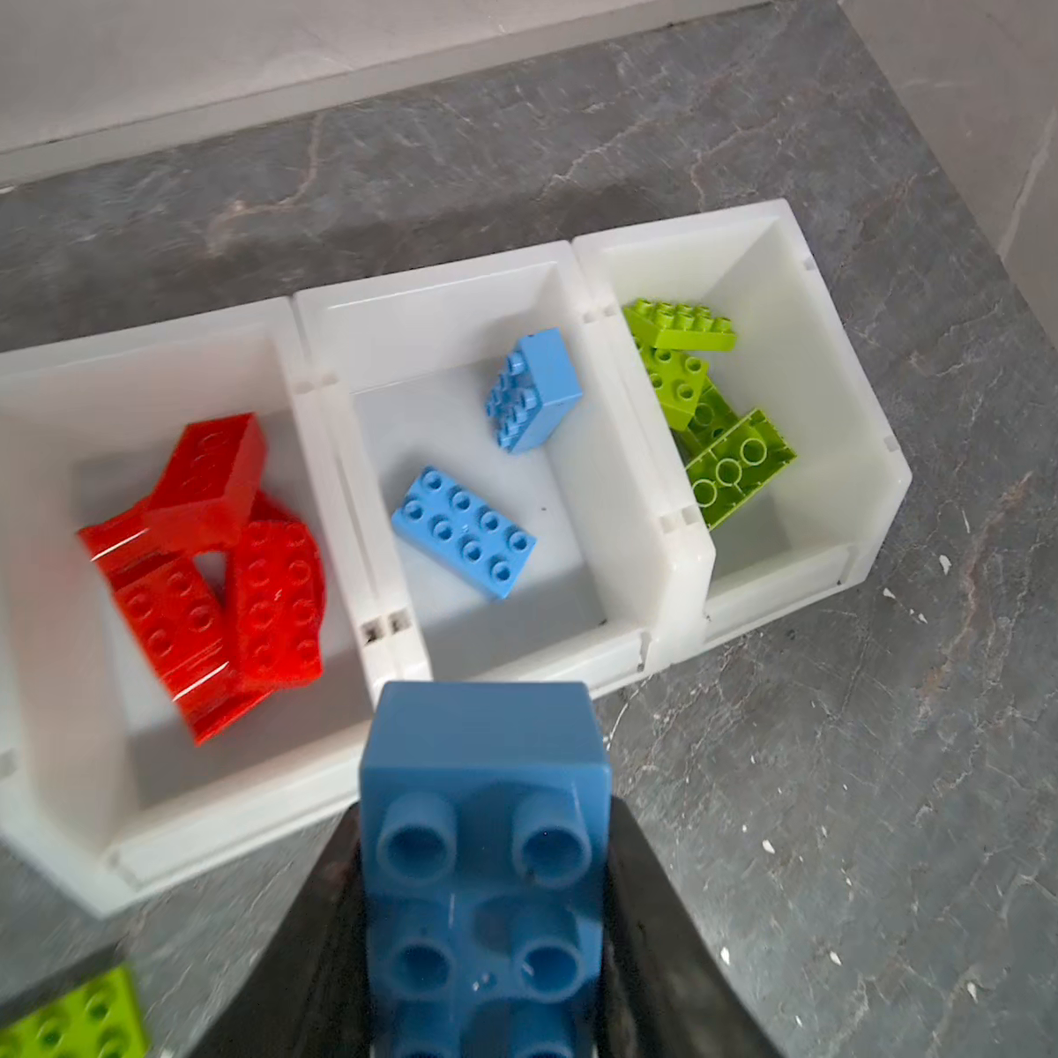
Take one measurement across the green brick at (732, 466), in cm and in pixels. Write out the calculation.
Actual size: about 3.2 cm
Endpoints: (713, 443), (754, 493)
Size in the image = sqrt((754 - 713)^2 + (493 - 443)^2) = 65 px
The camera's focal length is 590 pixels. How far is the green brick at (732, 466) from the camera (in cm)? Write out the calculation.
Depth = focal length * actual size / size in the image = 590 * 3.2 / 65 = 29.0 cm
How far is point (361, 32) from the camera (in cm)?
35.2
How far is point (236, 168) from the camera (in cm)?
32.2
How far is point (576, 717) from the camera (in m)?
0.082
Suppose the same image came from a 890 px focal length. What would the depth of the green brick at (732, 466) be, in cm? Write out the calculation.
Depth = focal length * actual size / size in the image = 890 * 3.2 / 65 = 43.8 cm
